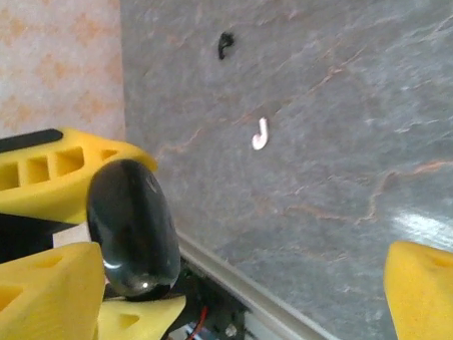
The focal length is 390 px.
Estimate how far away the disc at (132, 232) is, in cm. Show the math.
Actual size ≈ 4.6 cm
Opposite edges: (111, 163), (153, 299)
Size in the image = √((153 − 111)² + (299 − 163)²) = 142 px
Depth = focal length × actual size ÷ size in the image = 390 × 4.6 ÷ 142 = 12.6 cm
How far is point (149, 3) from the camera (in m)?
0.57
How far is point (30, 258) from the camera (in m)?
0.08
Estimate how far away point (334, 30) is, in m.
0.32
